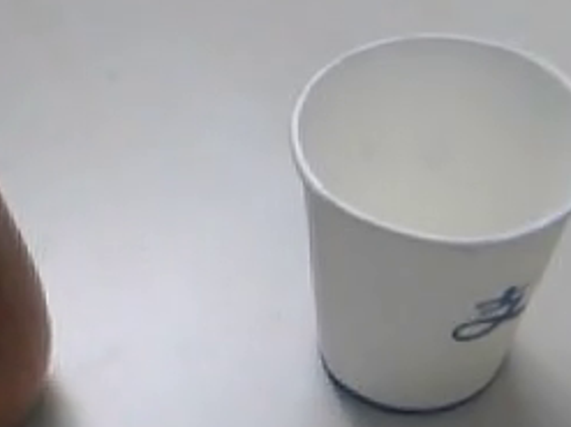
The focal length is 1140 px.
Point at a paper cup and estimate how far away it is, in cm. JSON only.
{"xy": [449, 155], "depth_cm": 32.1}
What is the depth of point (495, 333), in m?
0.29
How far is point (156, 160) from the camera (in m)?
0.41
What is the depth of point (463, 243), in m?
0.25
